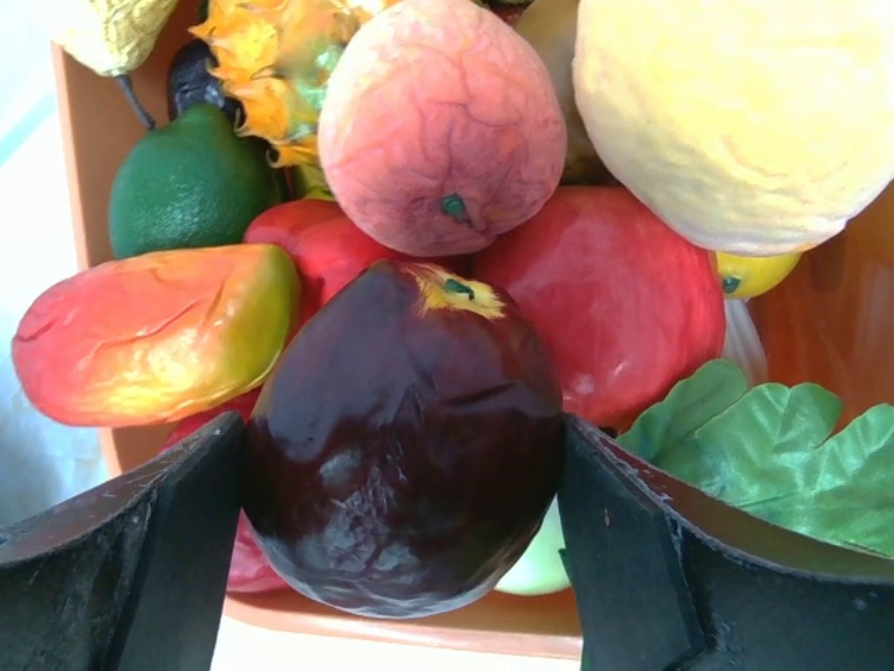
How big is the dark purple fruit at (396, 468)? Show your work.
Real size ≈ 7.1 cm
Edge pixels: (333, 605), (482, 283)
Size in the image = sqrt((482 - 333)^2 + (605 - 283)^2) = 355 px
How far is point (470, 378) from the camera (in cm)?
11.3
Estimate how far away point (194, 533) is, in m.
0.077
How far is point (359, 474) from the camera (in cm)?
10.9
